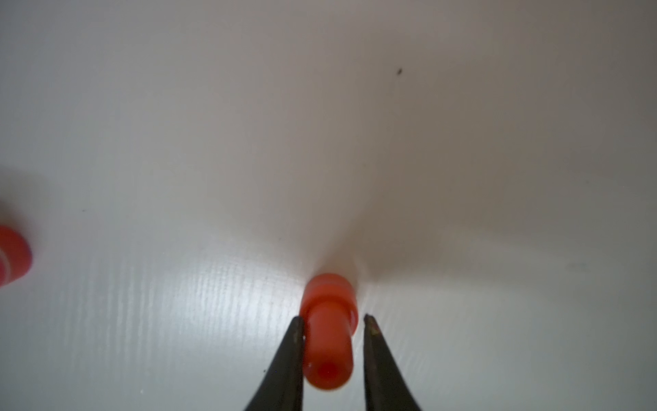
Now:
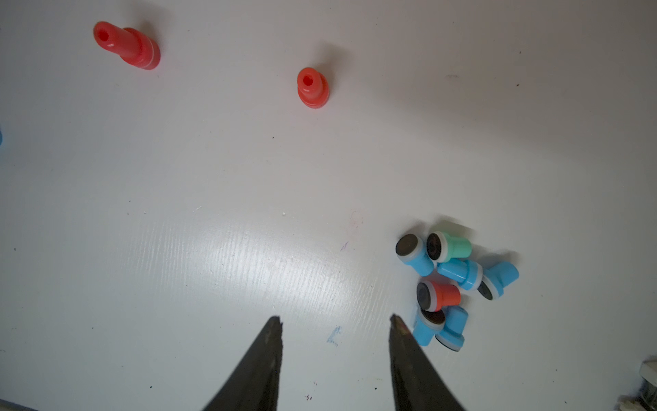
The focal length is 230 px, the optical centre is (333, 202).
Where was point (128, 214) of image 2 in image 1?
out of view
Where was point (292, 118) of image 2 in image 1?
hidden
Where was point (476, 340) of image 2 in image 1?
out of view
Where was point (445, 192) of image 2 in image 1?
out of view
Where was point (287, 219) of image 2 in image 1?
out of view
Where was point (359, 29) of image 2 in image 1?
[432, 194]
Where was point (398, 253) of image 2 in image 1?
out of view
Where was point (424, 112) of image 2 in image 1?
[535, 311]
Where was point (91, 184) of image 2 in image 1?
out of view
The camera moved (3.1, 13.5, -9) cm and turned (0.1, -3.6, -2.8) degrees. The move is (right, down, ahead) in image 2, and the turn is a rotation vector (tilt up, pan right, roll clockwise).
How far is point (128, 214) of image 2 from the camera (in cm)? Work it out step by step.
Match in image 1: out of view, so can't triangulate
Estimated depth ≈ 22.8 cm
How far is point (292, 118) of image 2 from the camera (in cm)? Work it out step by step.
Match in image 1: hidden, so can't triangulate
Estimated depth ≈ 20.9 cm
